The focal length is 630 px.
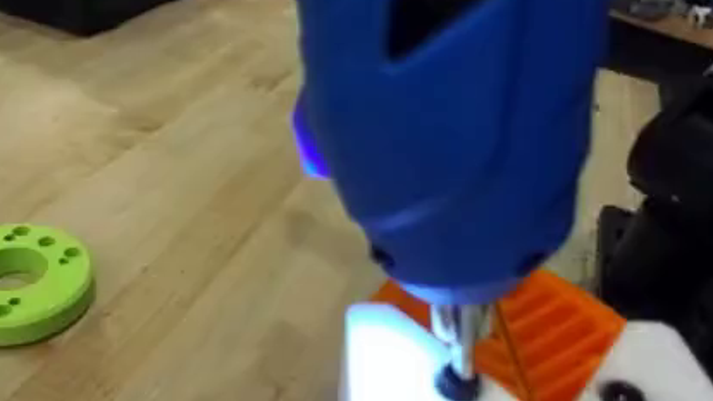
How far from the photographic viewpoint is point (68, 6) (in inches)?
25.61

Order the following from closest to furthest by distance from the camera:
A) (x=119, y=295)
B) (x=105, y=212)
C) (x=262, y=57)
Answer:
(x=119, y=295)
(x=105, y=212)
(x=262, y=57)

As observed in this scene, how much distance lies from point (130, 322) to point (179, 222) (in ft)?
0.336

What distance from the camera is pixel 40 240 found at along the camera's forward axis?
14.66 inches

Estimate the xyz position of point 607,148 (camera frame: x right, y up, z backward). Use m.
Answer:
(0.263, 0.054, -0.683)

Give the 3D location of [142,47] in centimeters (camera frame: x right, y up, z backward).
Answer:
(-23.2, 16.5, -67.6)

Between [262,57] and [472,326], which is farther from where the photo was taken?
[262,57]

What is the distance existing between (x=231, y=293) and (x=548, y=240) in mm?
296

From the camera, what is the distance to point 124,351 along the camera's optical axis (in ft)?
1.119

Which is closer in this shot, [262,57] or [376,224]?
[376,224]

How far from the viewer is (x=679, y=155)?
0.386 metres

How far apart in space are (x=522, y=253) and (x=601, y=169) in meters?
0.557

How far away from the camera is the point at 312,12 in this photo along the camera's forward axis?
0.115m

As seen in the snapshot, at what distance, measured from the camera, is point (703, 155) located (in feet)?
1.244

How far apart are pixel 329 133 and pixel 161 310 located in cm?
28.7

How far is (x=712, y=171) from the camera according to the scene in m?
0.375

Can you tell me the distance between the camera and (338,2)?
0.363ft

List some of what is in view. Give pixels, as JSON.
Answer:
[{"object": "screw", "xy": [457, 382]}]
